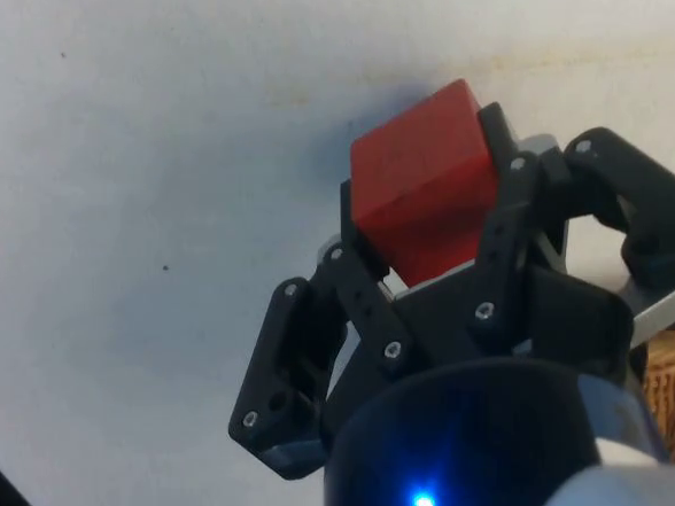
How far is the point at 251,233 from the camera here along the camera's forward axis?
1.117 feet

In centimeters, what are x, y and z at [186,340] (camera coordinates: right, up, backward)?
(-8.4, -4.9, -38.9)

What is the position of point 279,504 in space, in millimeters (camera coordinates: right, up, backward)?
(-41, -180, -498)

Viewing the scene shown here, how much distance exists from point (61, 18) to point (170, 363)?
0.654ft

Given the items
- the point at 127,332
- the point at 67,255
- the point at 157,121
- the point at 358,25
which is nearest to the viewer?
the point at 358,25

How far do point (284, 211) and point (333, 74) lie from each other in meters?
0.074

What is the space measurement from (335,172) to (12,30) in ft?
0.462

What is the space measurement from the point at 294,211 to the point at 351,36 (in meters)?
0.089

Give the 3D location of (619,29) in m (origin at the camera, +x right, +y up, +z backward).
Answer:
(0.110, 0.087, -0.275)

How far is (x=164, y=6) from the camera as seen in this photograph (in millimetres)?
270

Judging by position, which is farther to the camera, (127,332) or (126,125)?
(127,332)

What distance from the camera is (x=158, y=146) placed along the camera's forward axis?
1.016 feet

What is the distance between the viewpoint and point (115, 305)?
1.220ft

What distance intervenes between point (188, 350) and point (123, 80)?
0.163m

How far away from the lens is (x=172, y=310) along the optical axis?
1.228ft

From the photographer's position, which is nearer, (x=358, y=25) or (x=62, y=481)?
(x=358, y=25)

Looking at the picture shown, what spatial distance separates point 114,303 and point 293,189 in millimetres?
122

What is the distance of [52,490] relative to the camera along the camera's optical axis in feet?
1.595

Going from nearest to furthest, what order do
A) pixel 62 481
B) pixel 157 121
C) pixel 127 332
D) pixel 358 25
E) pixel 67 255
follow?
pixel 358 25 → pixel 157 121 → pixel 67 255 → pixel 127 332 → pixel 62 481

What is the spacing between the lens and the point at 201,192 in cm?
32.5

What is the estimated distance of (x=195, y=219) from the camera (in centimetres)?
33.5

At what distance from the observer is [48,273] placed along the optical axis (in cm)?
35.8
